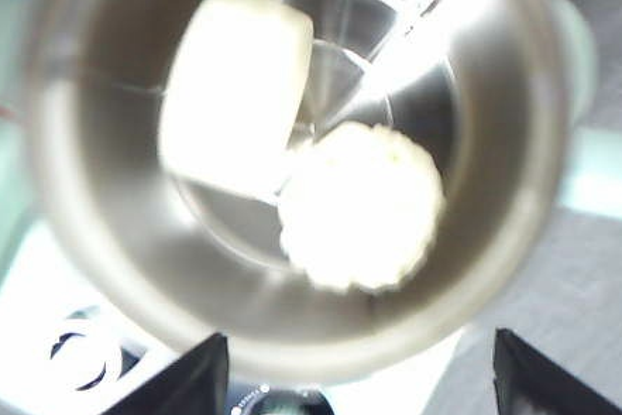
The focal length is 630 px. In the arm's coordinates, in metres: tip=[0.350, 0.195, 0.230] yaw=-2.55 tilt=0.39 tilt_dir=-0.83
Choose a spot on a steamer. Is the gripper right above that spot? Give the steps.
Steamer: pixel (488, 257)
Spot straight below the gripper: (375, 298)
Gap right in the image ≈ 0.033 m
Gap up in the image ≈ 0.014 m
Image right, in the arm's axes = (cos(yaw), sin(yaw)) = (cos(-2.55), sin(-2.55)) = (-0.830, -0.558)
Image up, in the arm's axes = (-sin(yaw), cos(yaw)) = (0.558, -0.830)
Move = gap right · image right + gap up · image up = 0.033 · (-0.830, -0.558) + 0.014 · (0.558, -0.830) = (-0.020, -0.030) m
Goal = tip + move = (0.350, 0.195) + (-0.020, -0.030) = (0.330, 0.165) m
Length of the move = √((-0.020)² + (-0.030)²) = 0.036 m
Lined up (within 0.02 m)? 0.036 ≥ 0.02, so no
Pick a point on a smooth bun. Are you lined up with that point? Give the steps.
Smooth bun: pixel (233, 91)
Spot straight below the gripper: (375, 298)
Gap right in the image ≈ -0.042 m
Gap up in the image ≈ 0.062 m
Image right, in the arm's axes = (cos(yaw), sin(yaw)) = (cos(-2.55), sin(-2.55)) = (-0.830, -0.558)
Image up, in the arm's axes = (-sin(yaw), cos(yaw)) = (0.558, -0.830)
Move = gap right · image right + gap up · image up = -0.042 · (-0.830, -0.558) + 0.062 · (0.558, -0.830) = (0.069, -0.028) m
Goal = tip + move = (0.350, 0.195) + (0.069, -0.028) = (0.419, 0.167) m
Length of the move = √(0.069² + (-0.028)²) = 0.074 m
Lined up (within 0.02 m)? 0.074 ≥ 0.02, so no
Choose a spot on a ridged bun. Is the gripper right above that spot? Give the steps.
Ridged bun: pixel (361, 206)
Spot straight below the gripper: (375, 298)
Gap right in the image ≈ -0.004 m
Gap up in the image ≈ 0.028 m
Image right, in the arm's axes = (cos(yaw), sin(yaw)) = (cos(-2.55), sin(-2.55)) = (-0.830, -0.558)
Image up, in the arm's axes = (-sin(yaw), cos(yaw)) = (0.558, -0.830)
Move = gap right · image right + gap up · image up = -0.004 · (-0.830, -0.558) + 0.028 · (0.558, -0.830) = (0.019, -0.021) m
Goal = tip + move = (0.350, 0.195) + (0.019, -0.021) = (0.369, 0.174) m
Length of the move = √(0.019² + (-0.021)²) = 0.028 m
Lined up (within 0.02 m)? 0.028 ≥ 0.02, so no
